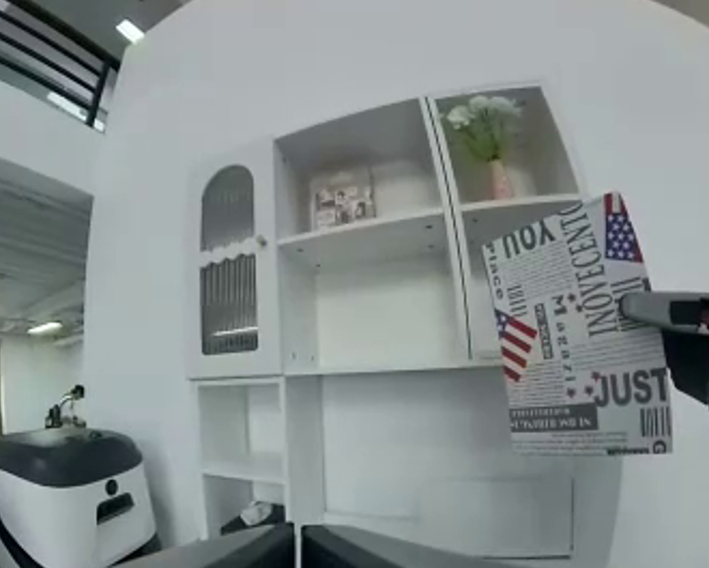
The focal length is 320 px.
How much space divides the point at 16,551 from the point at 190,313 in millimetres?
912

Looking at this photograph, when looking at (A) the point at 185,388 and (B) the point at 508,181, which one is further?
(A) the point at 185,388

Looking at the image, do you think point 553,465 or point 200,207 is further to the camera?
point 200,207

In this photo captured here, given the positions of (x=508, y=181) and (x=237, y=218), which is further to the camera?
(x=237, y=218)

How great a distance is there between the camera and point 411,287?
3.033ft

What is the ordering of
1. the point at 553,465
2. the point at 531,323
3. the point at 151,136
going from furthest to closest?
1. the point at 151,136
2. the point at 553,465
3. the point at 531,323

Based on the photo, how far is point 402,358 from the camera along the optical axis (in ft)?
2.893

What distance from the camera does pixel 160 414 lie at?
41.82 inches

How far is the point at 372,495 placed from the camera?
2.616 feet

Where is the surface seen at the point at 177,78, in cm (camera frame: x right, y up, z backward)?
(-85.7, 113.8, -149.8)

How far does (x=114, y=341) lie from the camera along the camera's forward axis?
4.035ft

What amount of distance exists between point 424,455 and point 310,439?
1.033 feet

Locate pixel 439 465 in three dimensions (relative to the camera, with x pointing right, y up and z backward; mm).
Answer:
(245, -470, -780)

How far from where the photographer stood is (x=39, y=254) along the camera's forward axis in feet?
7.627

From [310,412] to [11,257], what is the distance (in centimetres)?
348.4

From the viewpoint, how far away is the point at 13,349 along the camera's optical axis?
4132 mm

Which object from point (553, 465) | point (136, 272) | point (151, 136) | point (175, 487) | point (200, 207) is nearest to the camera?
point (553, 465)

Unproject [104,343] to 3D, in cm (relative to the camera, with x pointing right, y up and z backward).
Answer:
(-119.3, -22.9, -125.5)

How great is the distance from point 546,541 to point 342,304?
0.866 meters

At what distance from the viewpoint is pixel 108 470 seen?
0.709 m

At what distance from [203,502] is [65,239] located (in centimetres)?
287.4

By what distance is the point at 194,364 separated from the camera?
0.762m

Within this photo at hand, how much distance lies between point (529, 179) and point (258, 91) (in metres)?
1.041
